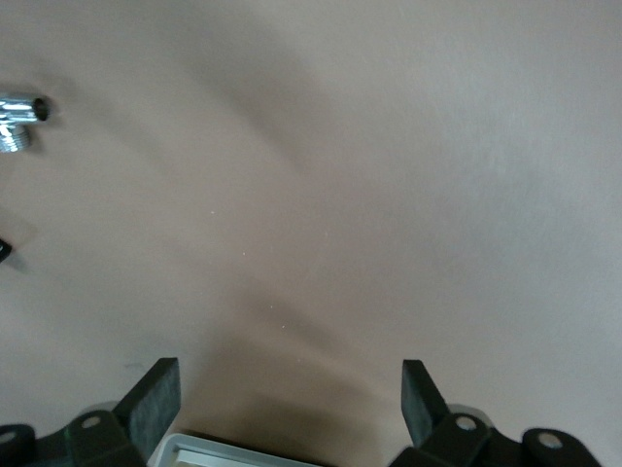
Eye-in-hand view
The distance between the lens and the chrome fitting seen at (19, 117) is 23.9 cm.
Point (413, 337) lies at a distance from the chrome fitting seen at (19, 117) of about 34.4 cm.
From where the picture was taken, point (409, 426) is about 13.7 cm away.
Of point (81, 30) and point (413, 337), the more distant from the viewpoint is point (413, 337).
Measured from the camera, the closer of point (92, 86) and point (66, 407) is point (92, 86).
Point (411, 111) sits 24.0 cm from the camera.
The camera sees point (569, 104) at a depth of 23.3 cm.
